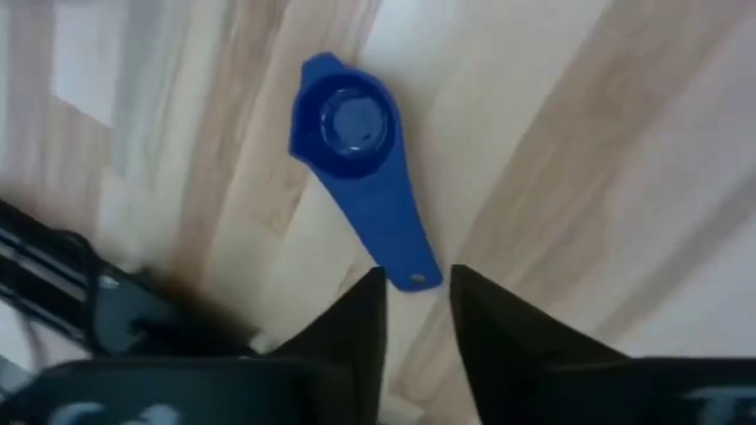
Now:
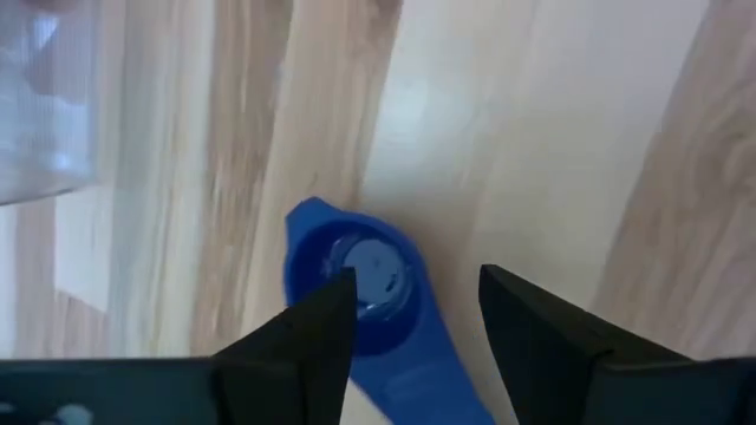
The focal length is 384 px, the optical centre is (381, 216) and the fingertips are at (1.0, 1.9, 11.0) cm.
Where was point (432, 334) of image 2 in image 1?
[395, 173]
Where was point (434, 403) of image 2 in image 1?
[382, 217]
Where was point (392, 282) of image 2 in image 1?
[372, 132]
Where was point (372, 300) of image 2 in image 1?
[355, 144]
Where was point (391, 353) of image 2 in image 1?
[362, 179]
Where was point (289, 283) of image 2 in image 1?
[296, 117]
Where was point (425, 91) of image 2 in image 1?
out of view
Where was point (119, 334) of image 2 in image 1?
[121, 147]
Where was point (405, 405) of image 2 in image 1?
[362, 216]
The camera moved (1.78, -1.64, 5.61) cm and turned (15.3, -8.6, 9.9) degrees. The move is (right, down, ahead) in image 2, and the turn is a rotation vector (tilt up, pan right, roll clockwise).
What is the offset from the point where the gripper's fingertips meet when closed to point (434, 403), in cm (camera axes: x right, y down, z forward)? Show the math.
Match in image 1: (382, 217)
Lens distortion: small
Without the rotation = (382, 217) rotated by (-15.3, 8.6, -9.9) degrees = (451, 317)
Shift in y = 317 - 403 = -86 px
Pixels from centre = 317 - 216 = 101 px
Depth = (focal length × move down - pixels from centre × move ahead) / shift = (384 × (-1.64) - 101 × 5.61) / (-86) = (-629.76 - 566.61) / (-86) = -1196.37 / (-86) = 13.9 cm
Right of the camera = (x - centre x) × depth / focal length = (434 - 381) × 13.9 / 384 = 1.9 cm
Down from the camera = (y - centre y) × depth / focal length = (403 - 216) × 13.9 / 384 = 6.8 cm
From the fingertips = (right, down, depth) - fingertips = (1.9, 6.8, 13.9) - (1.0, 1.9, 11.0) = (0.9, 4.9, 2.9) cm
Would the fingertips close on that exact spot? no
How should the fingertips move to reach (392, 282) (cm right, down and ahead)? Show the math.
Match in image 1: (372, 132)
Lens distortion: small
Without the rotation = (372, 132) rotated by (-15.3, 8.6, -9.9) degrees = (424, 233)
Shift in y = 233 - 282 = -49 px
Pixels from centre = 233 - 216 = 17 px
Depth = (focal length × move down - pixels from centre × move ahead) / shift = (384 × (-1.64) - 17 × 5.61) / (-49) = (-629.76 - 95.37) / (-49) = -725.13 / (-49) = 14.8 cm
Right of the camera = (x - centre x) × depth / focal length = (392 - 381) × 14.8 / 384 = 0.4 cm
Down from the camera = (y - centre y) × depth / focal length = (282 - 216) × 14.8 / 384 = 2.5 cm
From the fingertips = (right, down, depth) - fingertips = (0.4, 2.5, 14.8) - (1.0, 1.9, 11.0) = (-0.6, 0.6, 3.8) cm
Would the fingertips close on that exact spot? no
